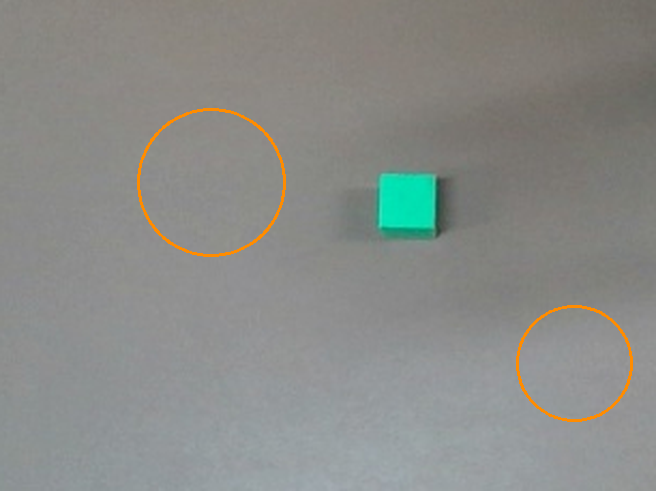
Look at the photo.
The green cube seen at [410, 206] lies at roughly 53 centimetres from the camera.
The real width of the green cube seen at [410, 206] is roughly 4 centimetres.
